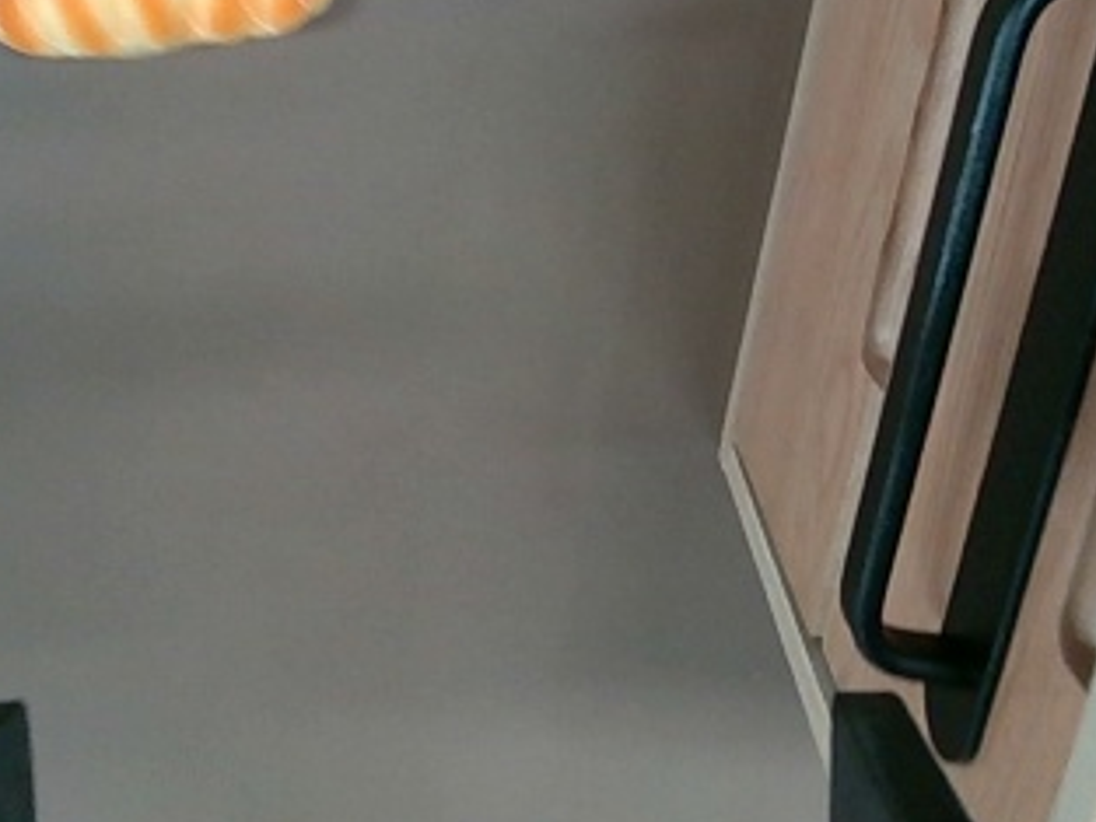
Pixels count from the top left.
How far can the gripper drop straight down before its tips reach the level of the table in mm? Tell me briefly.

The fingertips are 390 mm off the table.

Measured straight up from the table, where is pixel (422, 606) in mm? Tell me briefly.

Measured up from the table, pixel (422, 606) is at 0 mm.

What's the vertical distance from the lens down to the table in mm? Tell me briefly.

The lens's height over the table is 532 mm.

